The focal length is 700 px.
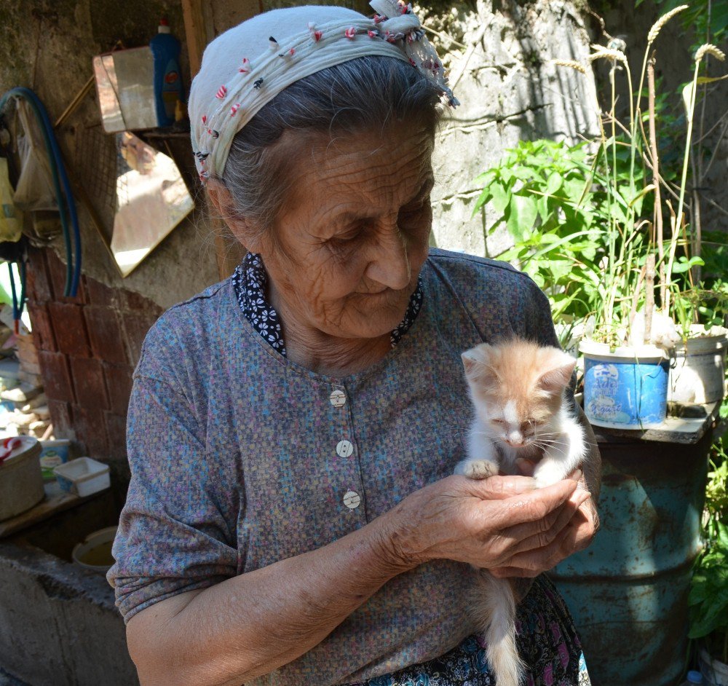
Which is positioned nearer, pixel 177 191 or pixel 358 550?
pixel 358 550

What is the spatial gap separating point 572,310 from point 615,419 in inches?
30.7

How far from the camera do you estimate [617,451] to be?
282cm

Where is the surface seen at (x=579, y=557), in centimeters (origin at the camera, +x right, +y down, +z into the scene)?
(92, 92, 297)

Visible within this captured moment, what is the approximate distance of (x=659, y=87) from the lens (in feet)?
16.0

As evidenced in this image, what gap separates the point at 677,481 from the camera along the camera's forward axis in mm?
2867

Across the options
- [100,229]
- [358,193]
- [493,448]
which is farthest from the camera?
[100,229]

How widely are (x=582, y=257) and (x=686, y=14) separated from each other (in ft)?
5.35

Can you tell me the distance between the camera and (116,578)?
4.51 feet

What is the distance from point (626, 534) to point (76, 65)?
140 inches

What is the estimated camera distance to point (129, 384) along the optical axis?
4.11m

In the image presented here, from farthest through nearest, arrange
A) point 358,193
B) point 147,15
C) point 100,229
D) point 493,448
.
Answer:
point 100,229, point 147,15, point 493,448, point 358,193

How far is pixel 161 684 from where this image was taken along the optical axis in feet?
4.50

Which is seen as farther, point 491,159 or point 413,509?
point 491,159

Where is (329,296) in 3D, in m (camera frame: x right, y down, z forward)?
(-0.07, -0.09, 1.35)

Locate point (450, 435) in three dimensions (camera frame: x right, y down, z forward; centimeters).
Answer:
(19, 20, 150)

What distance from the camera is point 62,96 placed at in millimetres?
3848

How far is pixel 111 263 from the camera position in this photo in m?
3.96

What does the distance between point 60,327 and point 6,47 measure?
5.45 feet

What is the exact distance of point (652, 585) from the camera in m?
3.00

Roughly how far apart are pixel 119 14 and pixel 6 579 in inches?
114

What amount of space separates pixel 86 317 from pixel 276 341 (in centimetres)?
309
